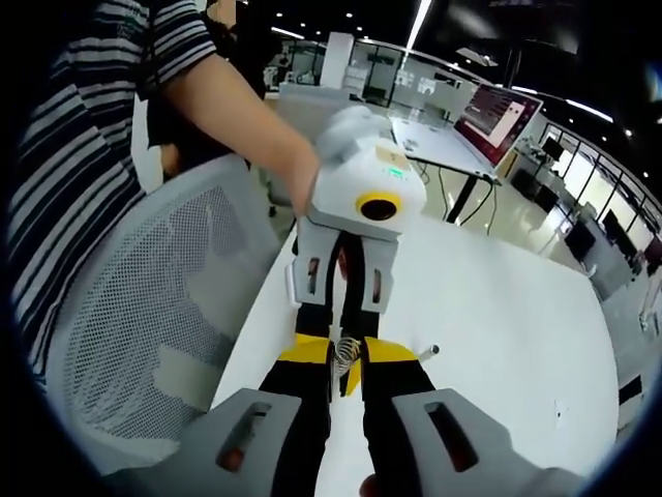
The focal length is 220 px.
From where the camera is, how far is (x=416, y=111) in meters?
4.265

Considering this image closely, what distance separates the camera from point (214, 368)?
0.763ft

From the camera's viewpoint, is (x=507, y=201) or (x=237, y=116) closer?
(x=237, y=116)

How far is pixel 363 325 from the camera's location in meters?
0.151

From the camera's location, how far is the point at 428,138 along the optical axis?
1.685ft

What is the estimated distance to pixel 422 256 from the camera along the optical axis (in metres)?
0.400

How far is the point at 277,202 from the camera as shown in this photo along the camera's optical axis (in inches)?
43.99

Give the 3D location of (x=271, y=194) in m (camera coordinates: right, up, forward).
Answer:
(-0.366, 0.275, 1.109)

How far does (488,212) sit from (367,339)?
9.701 ft

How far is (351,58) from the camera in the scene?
3.907 metres

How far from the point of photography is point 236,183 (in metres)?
0.264

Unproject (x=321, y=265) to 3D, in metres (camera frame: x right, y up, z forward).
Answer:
(-0.013, -0.014, 0.153)

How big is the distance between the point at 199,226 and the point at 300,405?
0.245 metres

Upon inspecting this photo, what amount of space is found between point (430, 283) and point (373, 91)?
548.8 centimetres

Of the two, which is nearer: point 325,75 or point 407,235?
point 407,235

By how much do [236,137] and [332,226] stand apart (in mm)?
143

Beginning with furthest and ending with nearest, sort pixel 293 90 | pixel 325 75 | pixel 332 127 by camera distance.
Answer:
pixel 325 75 > pixel 293 90 > pixel 332 127
